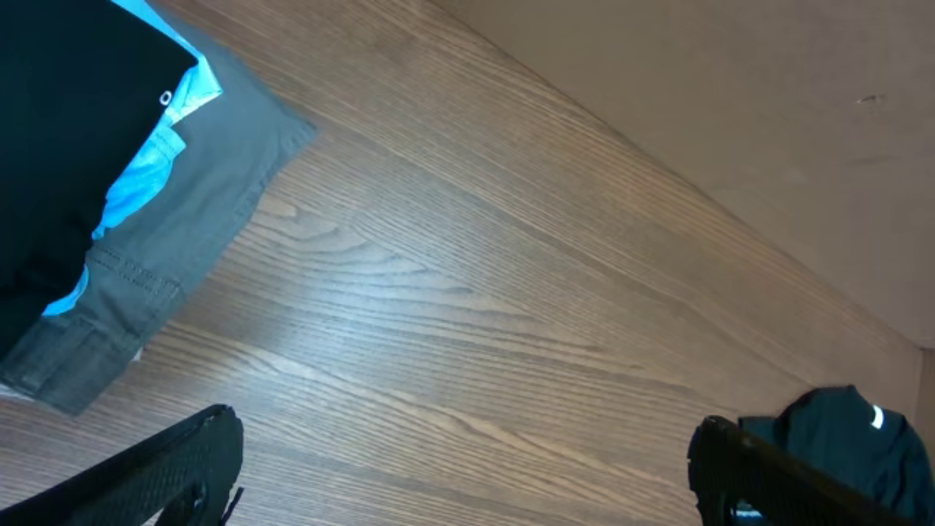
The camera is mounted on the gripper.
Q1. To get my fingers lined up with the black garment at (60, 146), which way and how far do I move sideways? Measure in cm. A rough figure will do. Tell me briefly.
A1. Looks like 22 cm to the left.

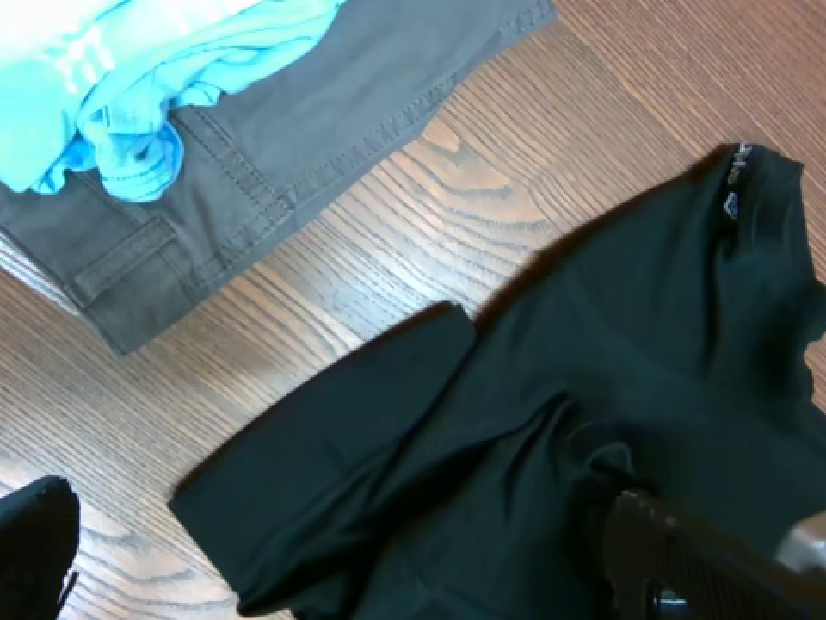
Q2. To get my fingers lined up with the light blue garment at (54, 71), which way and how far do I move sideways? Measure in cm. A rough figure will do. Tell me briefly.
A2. Looks like 10 cm to the left.

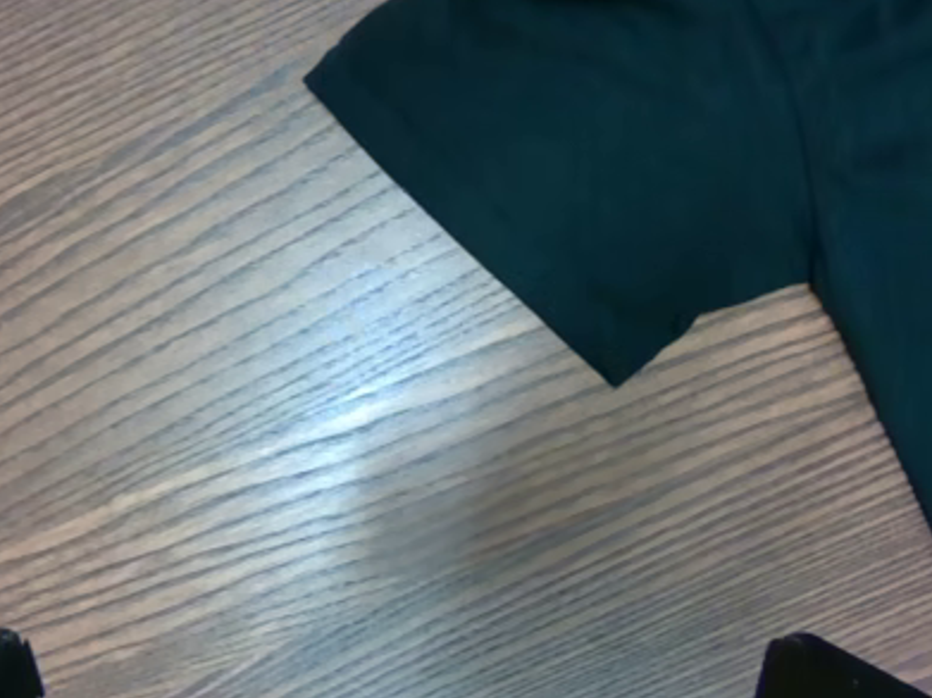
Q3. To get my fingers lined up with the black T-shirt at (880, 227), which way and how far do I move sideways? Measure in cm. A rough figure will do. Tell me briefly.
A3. Looks like 17 cm to the right.

